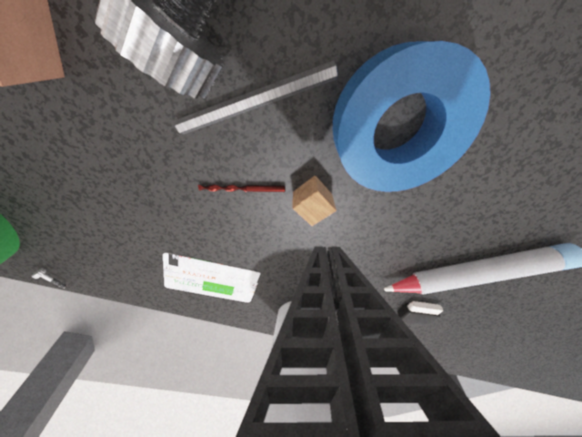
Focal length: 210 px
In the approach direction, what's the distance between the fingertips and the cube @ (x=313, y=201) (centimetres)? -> 3.7 cm
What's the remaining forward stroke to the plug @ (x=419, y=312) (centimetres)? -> 4.4 cm
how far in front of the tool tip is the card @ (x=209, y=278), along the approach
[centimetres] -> 5.6 cm
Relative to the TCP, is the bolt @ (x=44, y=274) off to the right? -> no
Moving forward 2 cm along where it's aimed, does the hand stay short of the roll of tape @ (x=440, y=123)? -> yes
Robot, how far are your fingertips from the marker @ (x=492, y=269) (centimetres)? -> 16.3 cm
